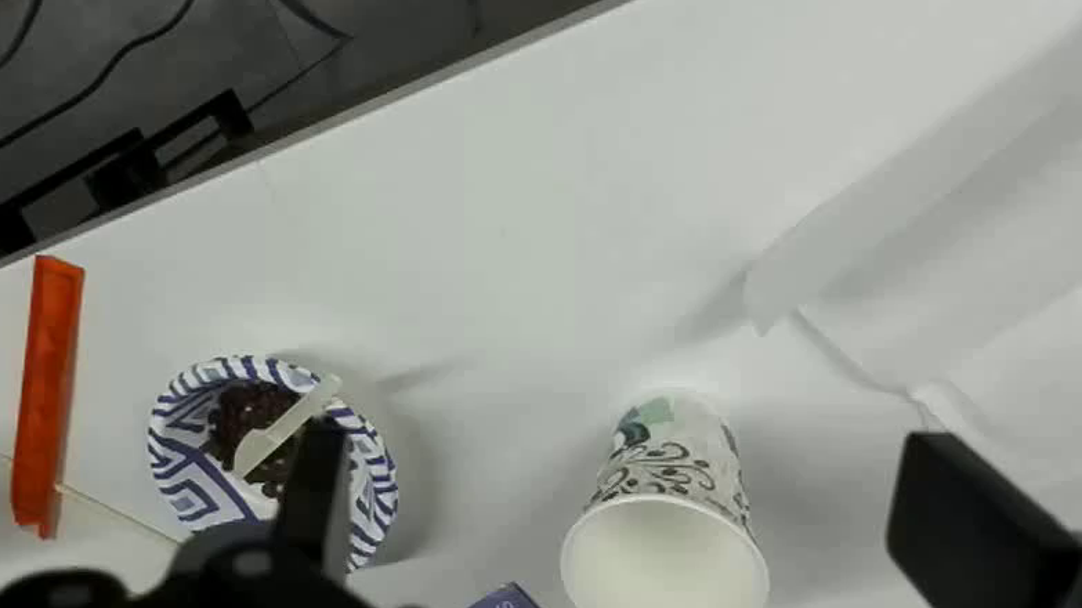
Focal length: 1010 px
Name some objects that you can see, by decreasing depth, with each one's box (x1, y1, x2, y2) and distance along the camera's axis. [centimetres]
1. blue patterned paper bowl: [146, 355, 399, 569], 60.7 cm
2. orange plastic strip: [11, 256, 84, 539], 59.5 cm
3. coffee beans: [206, 384, 303, 497], 58.9 cm
4. white plastic spoon: [231, 374, 341, 479], 57.4 cm

